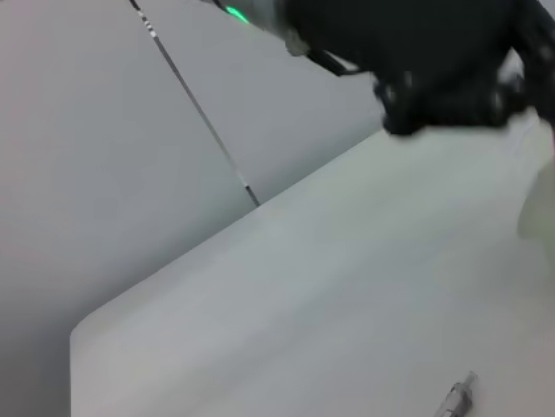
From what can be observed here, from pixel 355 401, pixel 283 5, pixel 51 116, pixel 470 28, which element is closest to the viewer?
pixel 470 28

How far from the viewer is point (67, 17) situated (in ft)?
2.678

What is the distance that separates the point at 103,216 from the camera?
0.868 meters

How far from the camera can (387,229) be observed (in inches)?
26.59

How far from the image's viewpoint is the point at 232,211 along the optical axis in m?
0.910

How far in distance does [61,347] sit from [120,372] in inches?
8.25

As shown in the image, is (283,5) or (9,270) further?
(9,270)

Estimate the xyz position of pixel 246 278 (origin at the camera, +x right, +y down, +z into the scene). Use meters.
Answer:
(-0.028, 0.064, 0.739)

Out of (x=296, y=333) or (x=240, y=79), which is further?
(x=240, y=79)

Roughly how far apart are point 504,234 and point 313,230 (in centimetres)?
22.4

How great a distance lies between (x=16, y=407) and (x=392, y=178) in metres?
0.477

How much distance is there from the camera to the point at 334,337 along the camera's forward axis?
0.571 m

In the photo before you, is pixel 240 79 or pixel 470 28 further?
pixel 240 79

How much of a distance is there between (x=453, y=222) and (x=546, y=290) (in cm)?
14.4

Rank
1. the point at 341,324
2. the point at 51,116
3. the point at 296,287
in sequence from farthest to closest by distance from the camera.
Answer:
the point at 51,116
the point at 296,287
the point at 341,324

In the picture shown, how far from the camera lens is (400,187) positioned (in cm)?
73.4

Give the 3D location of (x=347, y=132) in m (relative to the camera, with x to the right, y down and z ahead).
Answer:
(0.081, -0.088, 0.914)

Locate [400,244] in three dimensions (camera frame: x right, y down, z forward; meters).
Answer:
(0.099, 0.029, 0.639)

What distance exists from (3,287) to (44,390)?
126 millimetres

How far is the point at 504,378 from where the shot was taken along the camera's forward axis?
1.441 ft

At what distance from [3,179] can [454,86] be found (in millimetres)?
600

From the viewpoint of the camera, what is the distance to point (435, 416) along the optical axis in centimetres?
42.8

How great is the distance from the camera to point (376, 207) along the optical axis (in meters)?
0.724
